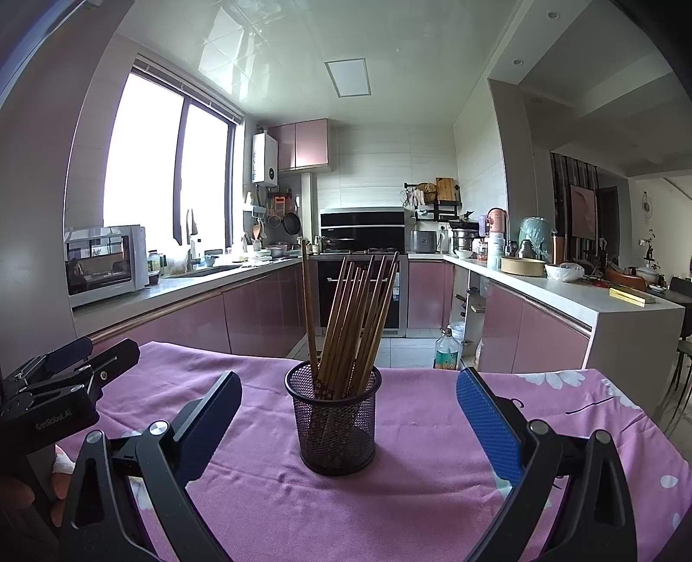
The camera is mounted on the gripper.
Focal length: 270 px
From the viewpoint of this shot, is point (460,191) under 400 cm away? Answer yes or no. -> Yes
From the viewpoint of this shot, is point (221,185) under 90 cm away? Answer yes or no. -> No
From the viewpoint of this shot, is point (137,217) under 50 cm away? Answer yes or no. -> No
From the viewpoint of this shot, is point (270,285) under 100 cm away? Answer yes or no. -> No
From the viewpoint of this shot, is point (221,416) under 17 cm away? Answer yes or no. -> Yes
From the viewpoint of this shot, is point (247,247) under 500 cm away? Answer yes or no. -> Yes
